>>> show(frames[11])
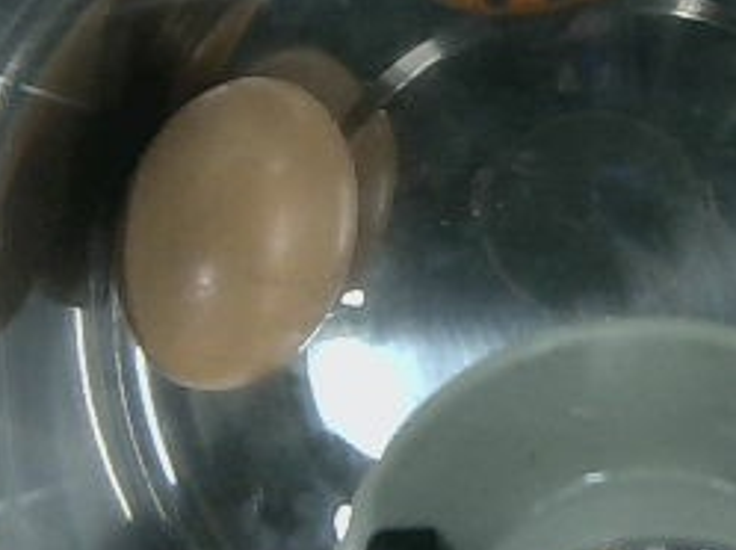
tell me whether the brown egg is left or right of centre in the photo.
left
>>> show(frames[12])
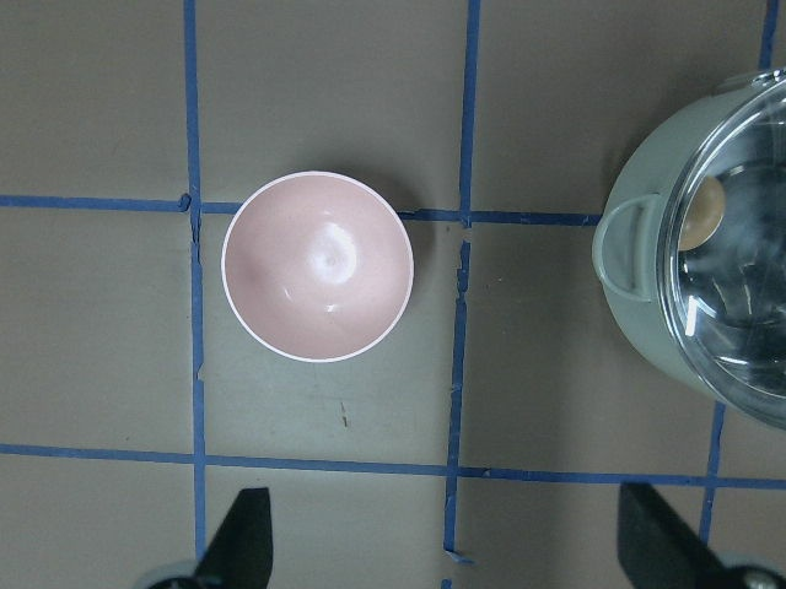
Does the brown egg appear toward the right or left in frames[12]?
right
